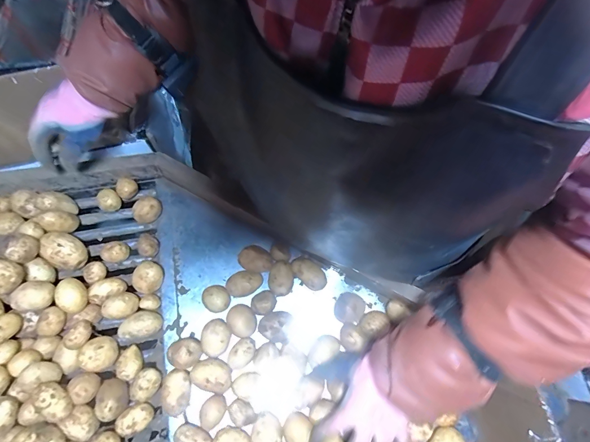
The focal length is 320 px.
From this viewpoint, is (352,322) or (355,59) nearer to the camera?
(355,59)

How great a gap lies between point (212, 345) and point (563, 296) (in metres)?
0.42

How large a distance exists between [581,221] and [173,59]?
1.520 feet

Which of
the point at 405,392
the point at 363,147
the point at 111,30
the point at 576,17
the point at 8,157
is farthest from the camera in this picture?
the point at 8,157

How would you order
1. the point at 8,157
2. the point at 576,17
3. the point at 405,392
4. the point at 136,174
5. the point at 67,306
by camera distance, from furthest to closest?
1. the point at 8,157
2. the point at 136,174
3. the point at 67,306
4. the point at 405,392
5. the point at 576,17

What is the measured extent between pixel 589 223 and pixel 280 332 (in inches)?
15.99

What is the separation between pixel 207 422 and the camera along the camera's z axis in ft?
1.46

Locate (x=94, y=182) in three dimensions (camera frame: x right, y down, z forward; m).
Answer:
(-0.362, -0.070, 0.577)

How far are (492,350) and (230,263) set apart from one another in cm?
38.8

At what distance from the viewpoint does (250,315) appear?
0.51 meters

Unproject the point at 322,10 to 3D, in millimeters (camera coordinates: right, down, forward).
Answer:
(13, -100, 152)

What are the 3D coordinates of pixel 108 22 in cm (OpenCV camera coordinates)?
(-22.1, -23.4, 37.8)

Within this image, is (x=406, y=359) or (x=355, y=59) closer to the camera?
(x=355, y=59)

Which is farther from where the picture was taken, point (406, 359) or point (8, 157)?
point (8, 157)

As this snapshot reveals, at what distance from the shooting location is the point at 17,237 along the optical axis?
18.45 inches

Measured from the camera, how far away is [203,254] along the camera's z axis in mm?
557

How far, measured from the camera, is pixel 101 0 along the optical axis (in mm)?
889

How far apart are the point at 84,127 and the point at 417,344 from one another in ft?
1.61

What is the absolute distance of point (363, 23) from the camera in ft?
0.40

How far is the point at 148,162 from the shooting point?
566 mm

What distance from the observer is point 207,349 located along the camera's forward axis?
0.47 m

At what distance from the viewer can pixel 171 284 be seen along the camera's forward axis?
1.753ft

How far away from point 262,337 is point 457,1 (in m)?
0.47
